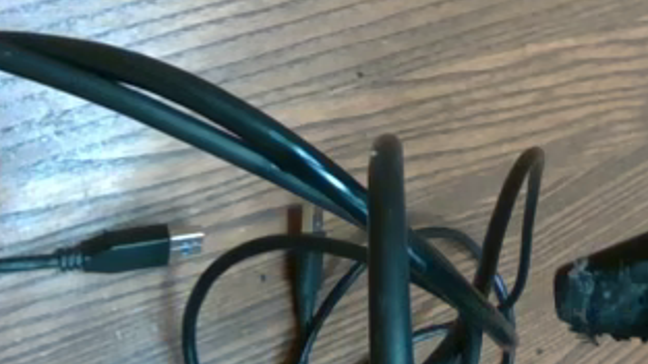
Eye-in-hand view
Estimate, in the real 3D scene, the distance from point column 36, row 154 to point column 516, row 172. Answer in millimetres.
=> 214 millimetres
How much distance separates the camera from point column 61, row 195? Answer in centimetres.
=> 24.2 centimetres
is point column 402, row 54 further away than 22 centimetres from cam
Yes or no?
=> yes
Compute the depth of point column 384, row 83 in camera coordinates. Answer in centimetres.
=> 30.3 centimetres
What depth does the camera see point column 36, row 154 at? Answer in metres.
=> 0.239 metres
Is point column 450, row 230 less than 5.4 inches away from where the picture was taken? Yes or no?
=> no
